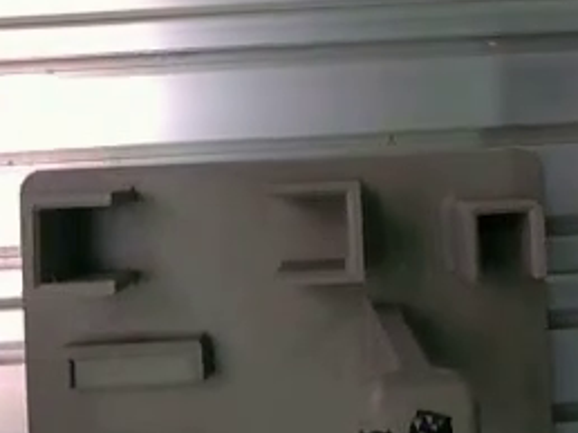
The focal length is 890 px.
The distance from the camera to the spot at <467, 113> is 375 millimeters.
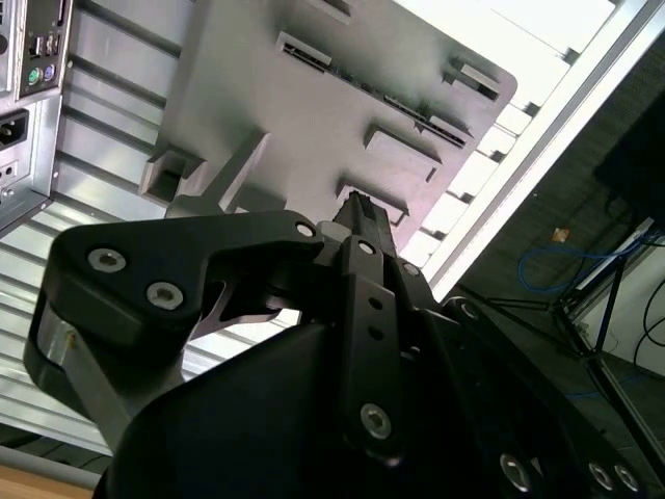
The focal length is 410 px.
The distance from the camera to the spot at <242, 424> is 64 millimeters.
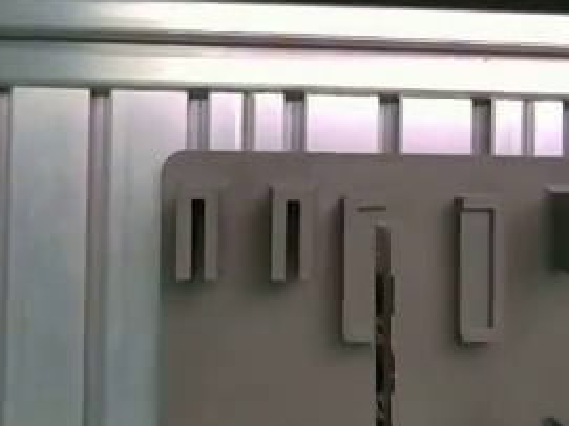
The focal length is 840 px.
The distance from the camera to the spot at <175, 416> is 339 millimeters.
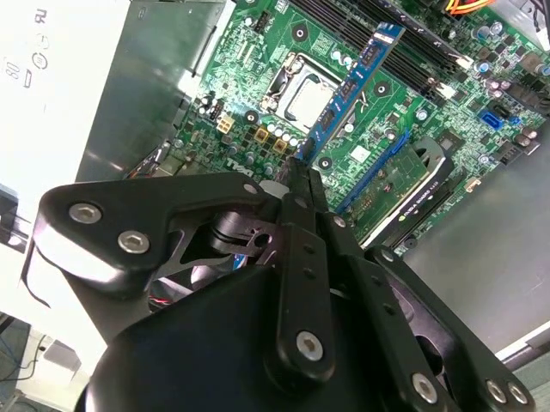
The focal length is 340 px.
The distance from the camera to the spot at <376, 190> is 266 millimeters.
